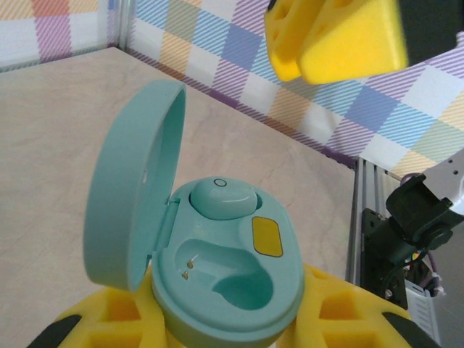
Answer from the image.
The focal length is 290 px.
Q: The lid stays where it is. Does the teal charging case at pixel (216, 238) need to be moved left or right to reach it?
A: left
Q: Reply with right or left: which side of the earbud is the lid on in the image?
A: left
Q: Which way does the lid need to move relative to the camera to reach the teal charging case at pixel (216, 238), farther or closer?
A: farther
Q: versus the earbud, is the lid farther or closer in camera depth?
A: closer
